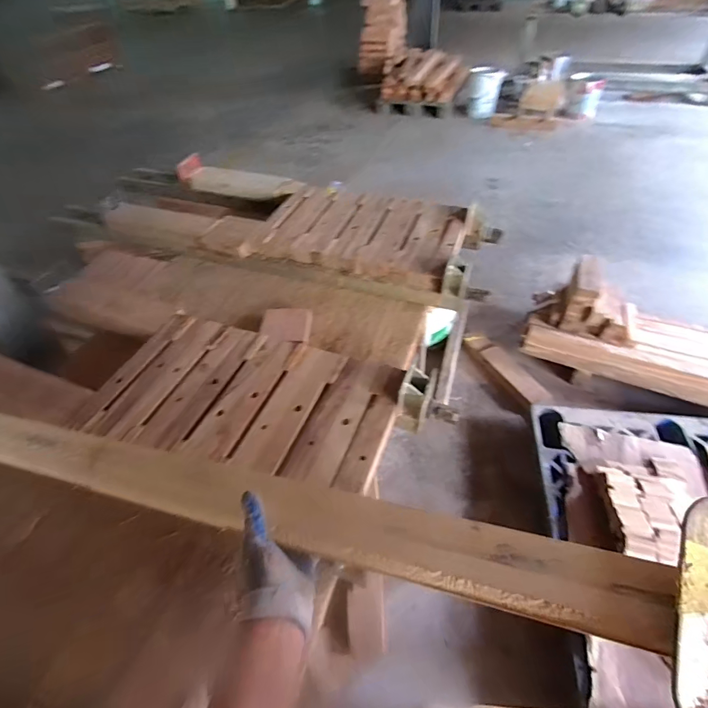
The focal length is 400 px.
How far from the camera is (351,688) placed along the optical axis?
1.15 metres

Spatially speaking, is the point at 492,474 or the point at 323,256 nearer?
the point at 323,256

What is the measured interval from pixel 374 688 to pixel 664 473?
46.68 inches

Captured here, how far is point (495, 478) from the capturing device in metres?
1.50

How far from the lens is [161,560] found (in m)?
0.70

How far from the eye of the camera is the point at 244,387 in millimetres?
829

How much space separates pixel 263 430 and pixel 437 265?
67.2 cm

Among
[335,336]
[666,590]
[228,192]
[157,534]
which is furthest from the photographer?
[228,192]

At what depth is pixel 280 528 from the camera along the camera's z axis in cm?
52.4

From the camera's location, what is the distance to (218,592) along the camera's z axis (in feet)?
2.15

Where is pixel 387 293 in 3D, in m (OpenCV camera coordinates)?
(0.094, -0.170, 1.118)

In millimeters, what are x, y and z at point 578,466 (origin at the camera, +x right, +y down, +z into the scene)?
(781, 390, 1387)

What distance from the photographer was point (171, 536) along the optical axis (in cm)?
72.7

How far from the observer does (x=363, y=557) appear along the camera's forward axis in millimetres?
474

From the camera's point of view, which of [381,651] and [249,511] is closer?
[249,511]

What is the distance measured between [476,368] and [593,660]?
1.14m

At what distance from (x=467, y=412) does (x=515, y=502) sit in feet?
1.32

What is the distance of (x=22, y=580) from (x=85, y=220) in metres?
1.12

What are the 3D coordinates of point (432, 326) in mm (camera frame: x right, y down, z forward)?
(368, -131, 1878)

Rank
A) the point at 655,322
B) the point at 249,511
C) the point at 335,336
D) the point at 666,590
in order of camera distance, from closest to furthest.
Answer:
the point at 666,590
the point at 249,511
the point at 335,336
the point at 655,322

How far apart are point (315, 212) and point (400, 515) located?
1023 mm

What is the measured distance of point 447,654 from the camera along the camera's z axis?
46.92 inches

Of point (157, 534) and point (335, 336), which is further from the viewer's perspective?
point (335, 336)
